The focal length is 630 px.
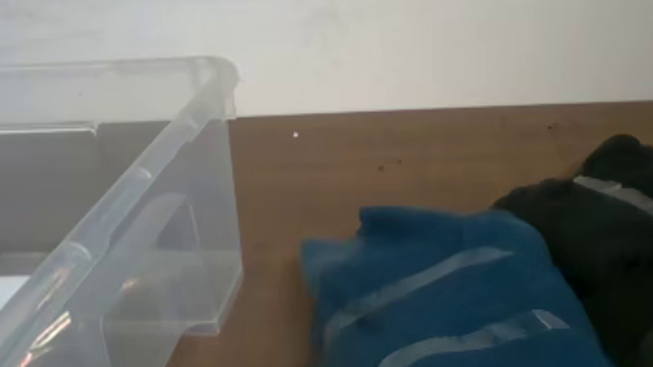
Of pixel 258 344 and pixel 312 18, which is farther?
pixel 312 18

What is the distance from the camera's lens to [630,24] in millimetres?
549

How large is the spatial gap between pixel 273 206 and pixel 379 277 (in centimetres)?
20.3

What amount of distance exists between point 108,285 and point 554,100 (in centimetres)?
48.5

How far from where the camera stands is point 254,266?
425 millimetres

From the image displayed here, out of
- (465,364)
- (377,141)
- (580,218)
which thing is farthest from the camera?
(377,141)

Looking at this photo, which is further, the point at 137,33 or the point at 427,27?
the point at 137,33

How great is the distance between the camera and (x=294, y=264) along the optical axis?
1.385 ft

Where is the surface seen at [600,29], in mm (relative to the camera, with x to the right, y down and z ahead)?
(256, -144, 557)

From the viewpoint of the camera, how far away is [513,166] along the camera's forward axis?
503 mm

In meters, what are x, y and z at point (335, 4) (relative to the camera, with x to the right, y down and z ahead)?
(0.009, -0.166, 0.582)

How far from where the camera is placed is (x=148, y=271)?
310 millimetres

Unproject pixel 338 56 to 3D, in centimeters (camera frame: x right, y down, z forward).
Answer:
(1.3, -12.3, 60.6)

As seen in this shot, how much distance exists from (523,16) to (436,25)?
8.1 cm

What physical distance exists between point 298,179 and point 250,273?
4.88 inches

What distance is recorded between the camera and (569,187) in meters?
0.386

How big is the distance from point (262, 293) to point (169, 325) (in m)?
0.062

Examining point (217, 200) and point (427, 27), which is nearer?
point (217, 200)

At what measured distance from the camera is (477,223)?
0.311 metres

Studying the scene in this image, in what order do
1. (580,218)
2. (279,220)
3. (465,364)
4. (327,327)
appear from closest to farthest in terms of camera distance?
(465,364) → (327,327) → (580,218) → (279,220)

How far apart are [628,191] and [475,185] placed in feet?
0.444

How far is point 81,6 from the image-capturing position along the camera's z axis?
0.618m

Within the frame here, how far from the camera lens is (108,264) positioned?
234 mm
